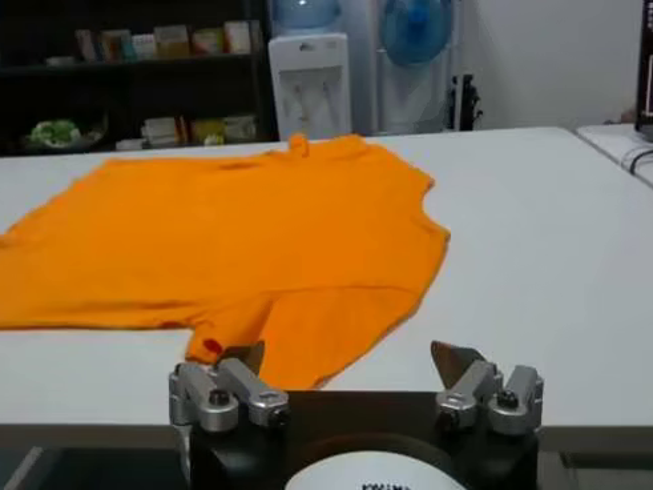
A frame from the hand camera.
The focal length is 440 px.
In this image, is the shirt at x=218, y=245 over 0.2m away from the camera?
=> yes
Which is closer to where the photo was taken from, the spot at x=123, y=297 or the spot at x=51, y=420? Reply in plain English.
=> It looks like the spot at x=51, y=420 is nearer.
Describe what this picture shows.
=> A robot gripper faces an orange shirt spread out on a white table, with a water dispenser and dark shelves in the background.
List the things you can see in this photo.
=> An orange shirt, a white table, a water dispenser, blue water bottles, dark shelves with small items, and a gripper are in view.
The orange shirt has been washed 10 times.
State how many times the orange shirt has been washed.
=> The orange shirt has been washed 10 times.
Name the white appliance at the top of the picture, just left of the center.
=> A water dispenser
